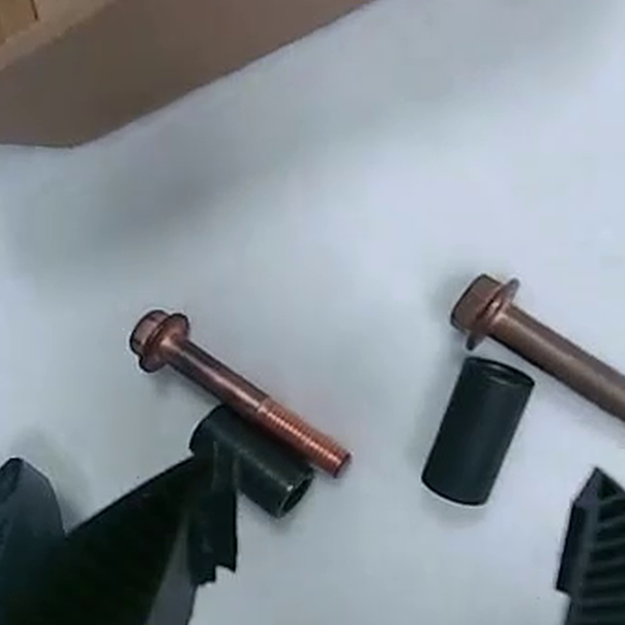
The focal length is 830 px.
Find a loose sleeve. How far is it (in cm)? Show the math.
Location: (477, 433)
Endpoints: (451, 501), (502, 364)
Size in the image = sqrt((502 - 451)^2 + (501 - 364)^2) = 146 px
True size ≈ 3.6 cm
Distance from the camera = focal length * true size / size in the image = 830 * 3.6 / 146 = 20.5 cm
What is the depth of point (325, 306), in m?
0.229
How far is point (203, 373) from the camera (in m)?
0.240
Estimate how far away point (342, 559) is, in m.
0.235
